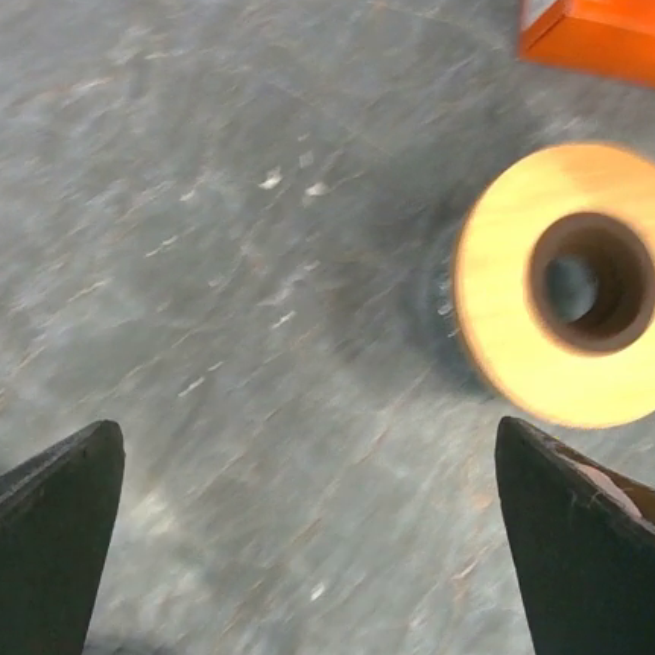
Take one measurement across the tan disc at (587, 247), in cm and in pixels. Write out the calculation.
Physical size ~ 11.9 cm
Edges: (587, 145), (587, 427)
Size in the image = 427 - 145 = 282 px
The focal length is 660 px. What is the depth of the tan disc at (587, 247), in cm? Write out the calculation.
Distance from the camera = focal length * physical size / size in the image = 660 * 11.9 / 282 = 27.9 cm
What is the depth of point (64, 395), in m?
0.342
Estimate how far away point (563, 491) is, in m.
0.108
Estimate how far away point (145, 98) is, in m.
0.352
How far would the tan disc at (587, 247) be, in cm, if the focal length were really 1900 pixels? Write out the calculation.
Distance from the camera = focal length * physical size / size in the image = 1900 * 11.9 / 282 = 80.2 cm
